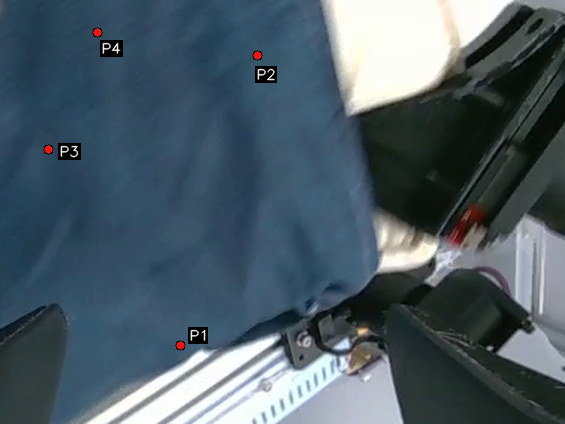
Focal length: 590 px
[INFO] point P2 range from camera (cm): 22.2
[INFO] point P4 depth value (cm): 21.3
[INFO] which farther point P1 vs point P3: point P1
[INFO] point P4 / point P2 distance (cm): 5.9
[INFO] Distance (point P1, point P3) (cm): 10.3
